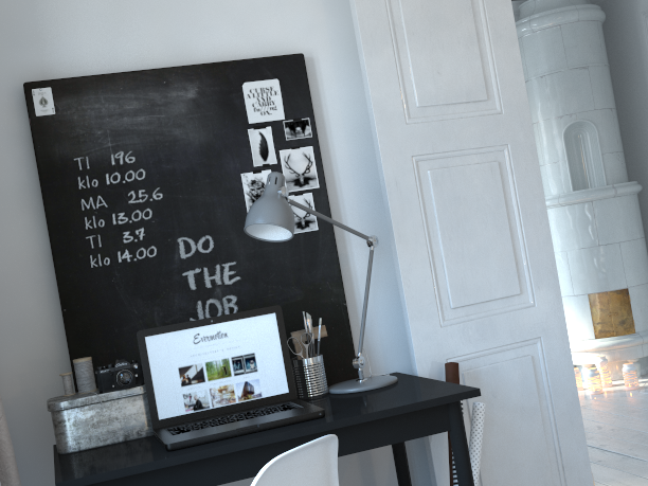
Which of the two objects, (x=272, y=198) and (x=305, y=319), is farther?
(x=305, y=319)

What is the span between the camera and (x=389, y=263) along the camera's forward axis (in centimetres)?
340

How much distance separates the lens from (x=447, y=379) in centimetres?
319

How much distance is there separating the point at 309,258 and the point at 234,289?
285mm

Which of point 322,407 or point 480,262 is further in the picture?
point 480,262

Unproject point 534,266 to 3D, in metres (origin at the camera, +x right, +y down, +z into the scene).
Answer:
(0.77, 0.09, 3.46)

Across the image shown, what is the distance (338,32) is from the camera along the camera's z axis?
3.40 meters

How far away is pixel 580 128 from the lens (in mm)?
6592

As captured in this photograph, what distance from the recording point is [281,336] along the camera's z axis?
287cm

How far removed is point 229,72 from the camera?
3.21m

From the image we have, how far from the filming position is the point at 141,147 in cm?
311

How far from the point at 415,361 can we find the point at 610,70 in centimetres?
467

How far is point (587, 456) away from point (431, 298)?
35.0 inches

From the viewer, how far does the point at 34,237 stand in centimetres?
305

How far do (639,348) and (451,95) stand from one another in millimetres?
3704

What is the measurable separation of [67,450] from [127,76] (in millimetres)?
1227

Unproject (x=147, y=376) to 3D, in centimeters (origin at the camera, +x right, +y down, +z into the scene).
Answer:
(-52, 39, 275)

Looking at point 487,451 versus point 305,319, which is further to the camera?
point 487,451

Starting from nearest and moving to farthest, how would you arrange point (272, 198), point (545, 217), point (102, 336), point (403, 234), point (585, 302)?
1. point (272, 198)
2. point (102, 336)
3. point (403, 234)
4. point (545, 217)
5. point (585, 302)

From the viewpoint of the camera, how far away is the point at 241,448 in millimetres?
2421

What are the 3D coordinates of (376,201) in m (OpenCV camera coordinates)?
(0.19, -0.15, 3.40)

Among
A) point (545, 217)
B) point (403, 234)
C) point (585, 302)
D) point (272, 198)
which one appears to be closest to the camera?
point (272, 198)

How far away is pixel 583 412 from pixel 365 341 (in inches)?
110
